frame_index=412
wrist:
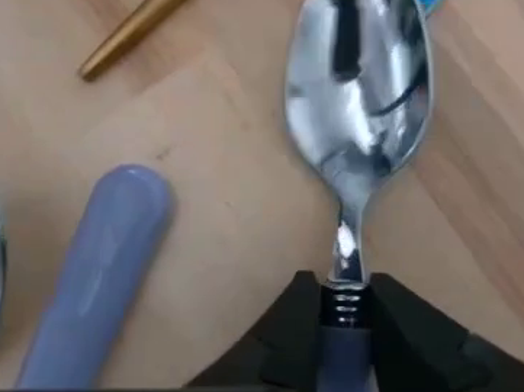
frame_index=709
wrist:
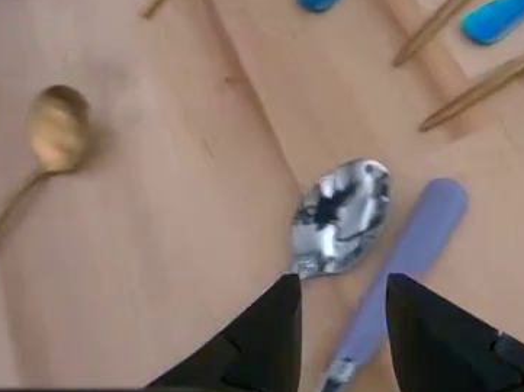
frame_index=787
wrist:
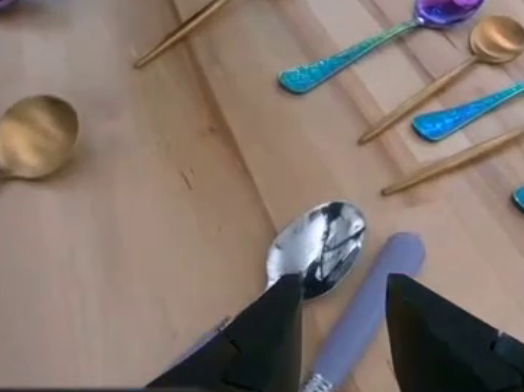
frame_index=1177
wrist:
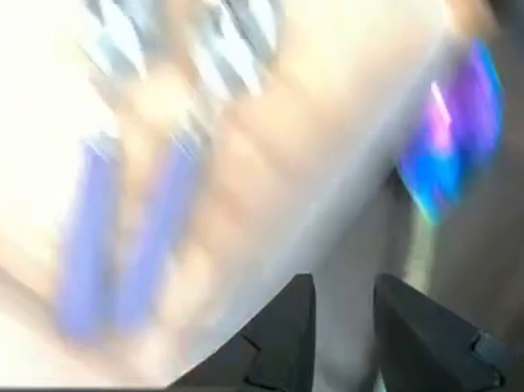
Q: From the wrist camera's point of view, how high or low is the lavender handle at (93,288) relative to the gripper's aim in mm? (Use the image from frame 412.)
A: Just 3 mm up.
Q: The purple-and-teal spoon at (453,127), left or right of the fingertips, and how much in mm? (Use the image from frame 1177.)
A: 65 mm to the right, more or less.
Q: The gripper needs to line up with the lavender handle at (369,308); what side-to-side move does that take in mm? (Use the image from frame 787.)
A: Just about 16 mm to the right.
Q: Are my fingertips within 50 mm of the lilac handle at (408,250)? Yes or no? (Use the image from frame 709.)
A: no
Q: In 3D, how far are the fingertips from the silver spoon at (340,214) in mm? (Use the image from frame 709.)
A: 79 mm from the fingertips.
